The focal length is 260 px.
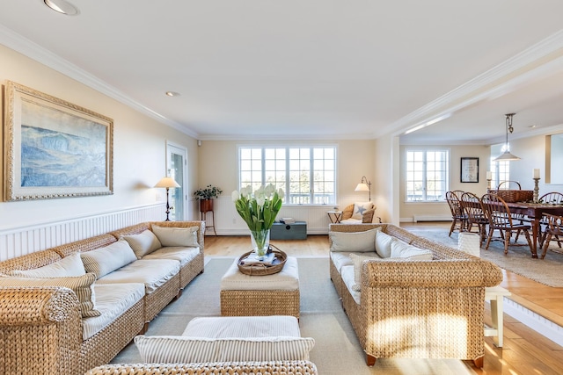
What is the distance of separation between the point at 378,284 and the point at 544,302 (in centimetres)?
207

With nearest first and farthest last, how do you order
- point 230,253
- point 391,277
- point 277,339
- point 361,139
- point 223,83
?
point 277,339 < point 391,277 < point 223,83 < point 230,253 < point 361,139

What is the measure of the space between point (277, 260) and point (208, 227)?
4.00m

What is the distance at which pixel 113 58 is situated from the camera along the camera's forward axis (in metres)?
2.37

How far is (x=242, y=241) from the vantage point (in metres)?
5.77

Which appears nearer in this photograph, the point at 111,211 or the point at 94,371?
the point at 94,371

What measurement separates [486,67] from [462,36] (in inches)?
32.1

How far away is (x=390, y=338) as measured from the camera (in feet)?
5.69

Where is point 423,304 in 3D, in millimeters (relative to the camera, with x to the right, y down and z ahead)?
(932, 767, 1705)

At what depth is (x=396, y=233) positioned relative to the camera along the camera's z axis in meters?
3.06

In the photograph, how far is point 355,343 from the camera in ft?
6.77

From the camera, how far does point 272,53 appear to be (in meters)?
2.27

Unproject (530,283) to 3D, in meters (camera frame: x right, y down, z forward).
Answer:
(2.81, 1.09, 2.94)

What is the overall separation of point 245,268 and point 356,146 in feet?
15.8

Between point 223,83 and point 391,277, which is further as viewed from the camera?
point 223,83

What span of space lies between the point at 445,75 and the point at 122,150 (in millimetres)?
3954

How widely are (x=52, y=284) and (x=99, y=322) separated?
38cm

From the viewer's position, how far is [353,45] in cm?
214

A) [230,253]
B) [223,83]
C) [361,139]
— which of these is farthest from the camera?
[361,139]

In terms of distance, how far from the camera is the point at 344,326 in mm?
2314

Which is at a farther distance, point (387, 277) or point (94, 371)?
point (387, 277)

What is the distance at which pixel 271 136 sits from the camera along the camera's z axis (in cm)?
621

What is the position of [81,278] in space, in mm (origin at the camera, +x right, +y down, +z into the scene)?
(-1243, 568, 1615)
